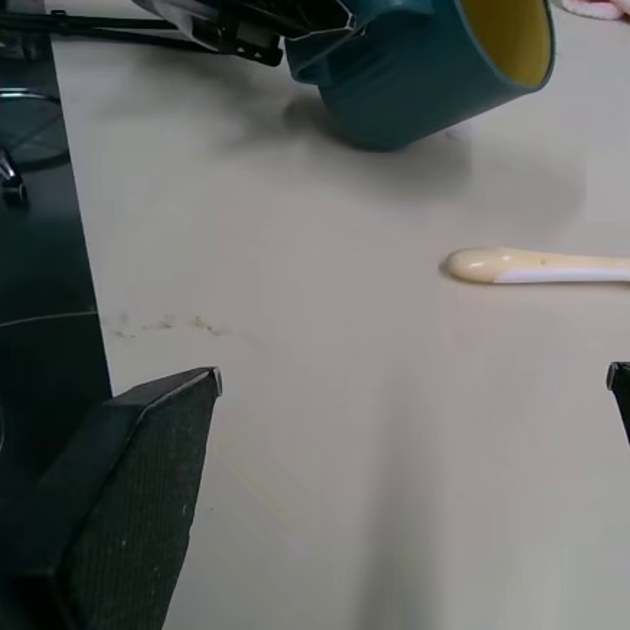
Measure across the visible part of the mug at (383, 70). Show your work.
Physical size ≈ 12.3 cm
Edge pixels: (291, 70), (551, 70)
Size in pixels = 551 − 291 = 260 px
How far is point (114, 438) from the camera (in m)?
0.07
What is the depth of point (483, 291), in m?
0.26
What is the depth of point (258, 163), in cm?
28.7
